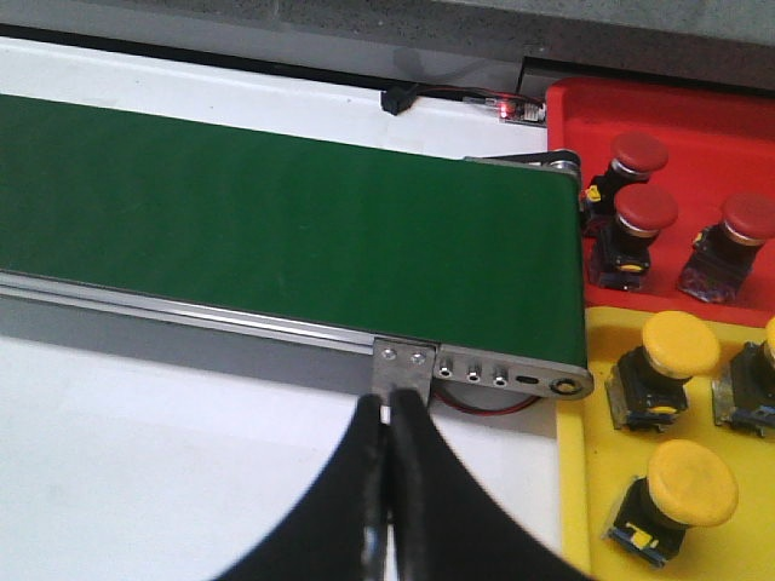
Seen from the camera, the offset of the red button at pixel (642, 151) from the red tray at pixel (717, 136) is 12.1 cm left, 4.1 cm down and 13.0 cm back.
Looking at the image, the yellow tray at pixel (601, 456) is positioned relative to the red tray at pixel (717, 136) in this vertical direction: down.
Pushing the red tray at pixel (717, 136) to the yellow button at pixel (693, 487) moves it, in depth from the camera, closer
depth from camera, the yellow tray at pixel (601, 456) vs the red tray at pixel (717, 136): closer
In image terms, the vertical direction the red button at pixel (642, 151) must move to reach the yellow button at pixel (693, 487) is down.
